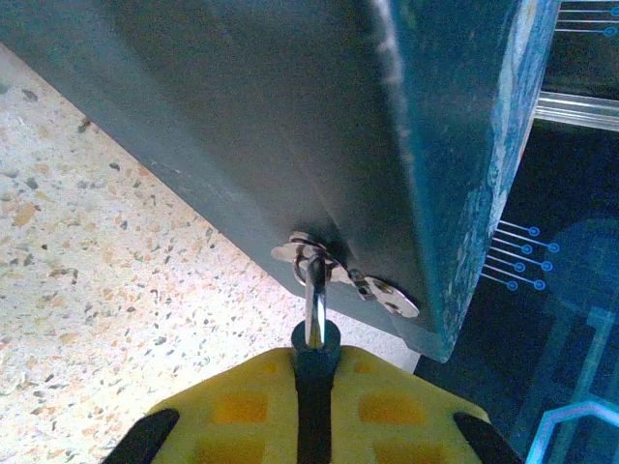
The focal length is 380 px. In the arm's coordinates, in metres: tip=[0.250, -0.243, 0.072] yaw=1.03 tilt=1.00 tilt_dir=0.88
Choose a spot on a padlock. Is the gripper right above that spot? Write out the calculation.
Padlock: pixel (316, 339)
Spot straight below the gripper: (157, 279)
Error right in the image ≈ -0.004 m
Error up in the image ≈ 0.018 m (measured parallel to the ground, though from here the point appears below the landing spot)
Image right, in the arm's axes = (cos(yaw), sin(yaw)) = (cos(1.03), sin(1.03)) = (0.515, 0.857)
Image up, in the arm's axes = (-sin(yaw), cos(yaw)) = (-0.857, 0.515)
Move = error right * image right + error up * image up = -0.004 * (0.515, 0.857) + 0.018 * (-0.857, 0.515) = (-0.017, 0.006) m
Goal = tip + move = (0.250, -0.243) + (-0.017, 0.006) = (0.233, -0.237) m
Length of the move = sqrt((-0.017)^2 + 0.006^2) = 0.018 m
Lined up (within 0.02 m)? 0.018 < 0.02, so yes
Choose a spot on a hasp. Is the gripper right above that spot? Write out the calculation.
Hasp: pixel (372, 288)
Spot straight below the gripper: (157, 279)
Error right in the image ≈ 0.015 m
Error up in the image ≈ 0.020 m (measured parallel to the ground, though from here the point appears below the landing spot)
Image right, in the arm's axes = (cos(yaw), sin(yaw)) = (cos(1.03), sin(1.03)) = (0.515, 0.857)
Image up, in the arm's axes = (-sin(yaw), cos(yaw)) = (-0.857, 0.515)
Move = error right * image right + error up * image up = 0.015 * (0.515, 0.857) + 0.020 * (-0.857, 0.515) = (-0.009, 0.023) m
Goal = tip + move = (0.250, -0.243) + (-0.009, 0.023) = (0.241, -0.220) m
Length of the move = sqrt((-0.009)^2 + 0.023^2) = 0.025 m
Lined up (within 0.02 m)? 0.025 >= 0.02, so no
